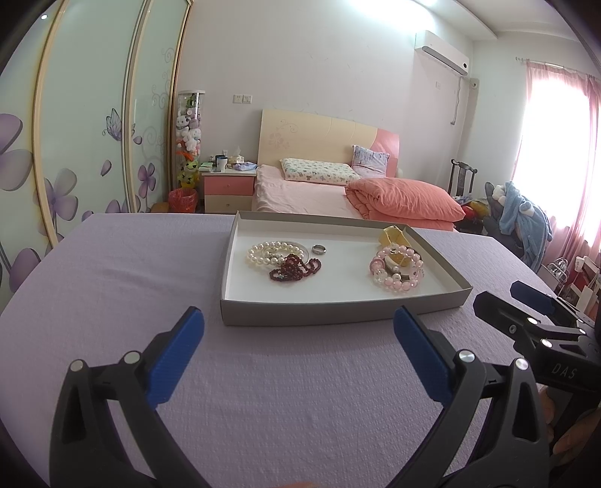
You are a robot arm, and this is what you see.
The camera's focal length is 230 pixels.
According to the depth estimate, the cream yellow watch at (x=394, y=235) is 0.39 m from the camera.
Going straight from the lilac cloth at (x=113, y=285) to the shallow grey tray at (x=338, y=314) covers 0.27 m.
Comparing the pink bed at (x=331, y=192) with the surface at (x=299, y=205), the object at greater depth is the pink bed at (x=331, y=192).
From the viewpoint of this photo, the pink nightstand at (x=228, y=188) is 1.86 m away.
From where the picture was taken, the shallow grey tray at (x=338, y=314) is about 0.22 m away.
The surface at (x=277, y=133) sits 1.97 m from the camera.
